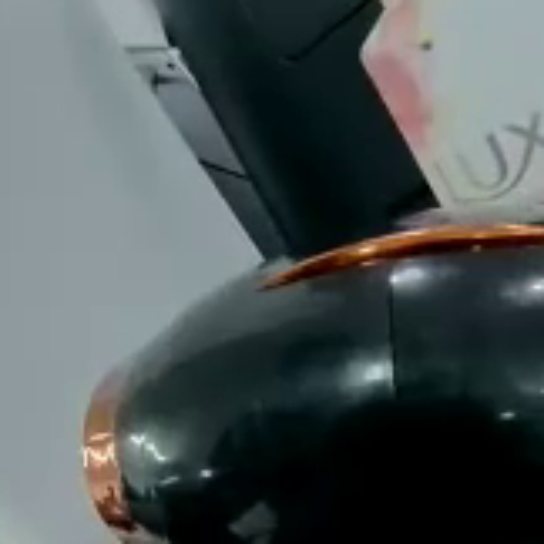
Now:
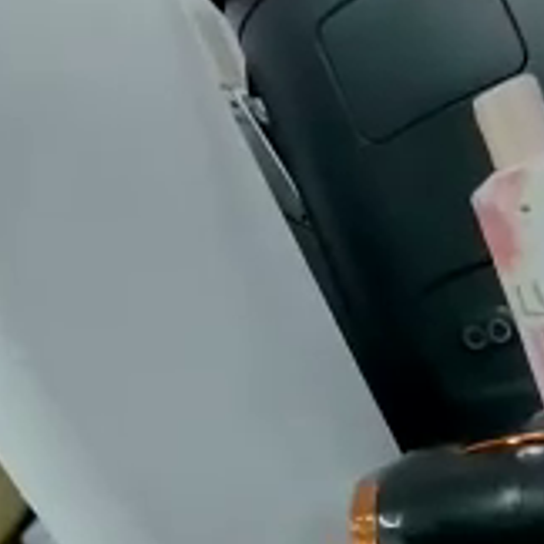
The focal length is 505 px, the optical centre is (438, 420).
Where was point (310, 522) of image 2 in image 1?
hidden
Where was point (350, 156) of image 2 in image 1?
[271, 82]
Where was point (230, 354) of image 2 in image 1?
[144, 324]
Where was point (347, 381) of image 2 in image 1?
hidden
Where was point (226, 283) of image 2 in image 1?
[133, 244]
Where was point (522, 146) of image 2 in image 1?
out of view
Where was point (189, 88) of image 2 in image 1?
[76, 35]
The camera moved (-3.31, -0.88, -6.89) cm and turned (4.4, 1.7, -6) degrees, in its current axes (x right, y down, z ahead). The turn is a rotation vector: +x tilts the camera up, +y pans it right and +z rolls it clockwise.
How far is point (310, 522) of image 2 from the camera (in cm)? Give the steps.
Match in image 1: hidden, so can't triangulate
Depth by eye ≈ 40.7 cm
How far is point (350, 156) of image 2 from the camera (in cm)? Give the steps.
Match in image 1: (271, 82)
Lens distortion: too large to triangulate
Depth by eye ≈ 42.4 cm
